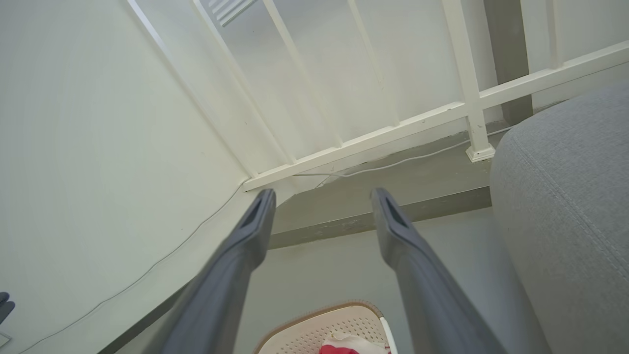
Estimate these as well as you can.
The camera sees the spot at pixel (302, 148) at a depth of 110.3 centimetres.
From the viewpoint of this photo, the spot at pixel (517, 258) is 35.4 centimetres away.
Looking through the camera, the spot at pixel (371, 250) is about 72.8 centimetres away.
Comparing how far the spot at pixel (248, 29) and the spot at pixel (388, 202) are from the camera, the farther is the spot at pixel (248, 29).
As the crow flies, the spot at pixel (302, 148) to the spot at pixel (519, 24) is 83.8 centimetres.
Seen from the camera, the spot at pixel (61, 227) lies at a depth of 74.7 centimetres.
